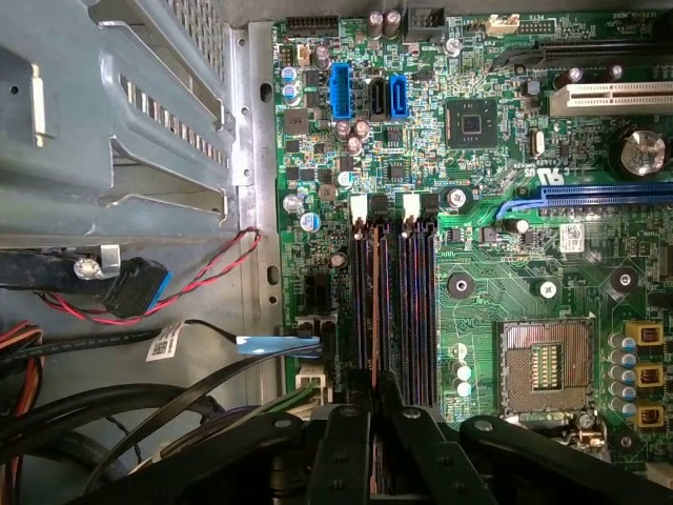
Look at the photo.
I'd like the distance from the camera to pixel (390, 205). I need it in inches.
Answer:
around 7.2 inches
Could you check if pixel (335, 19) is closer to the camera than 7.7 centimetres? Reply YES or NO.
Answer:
NO
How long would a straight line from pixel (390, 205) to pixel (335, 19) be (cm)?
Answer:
around 8.4 centimetres
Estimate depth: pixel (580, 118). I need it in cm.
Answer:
around 18.5 centimetres
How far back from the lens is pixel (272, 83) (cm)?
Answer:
around 19.1 centimetres
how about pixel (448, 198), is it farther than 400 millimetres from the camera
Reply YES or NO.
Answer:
NO
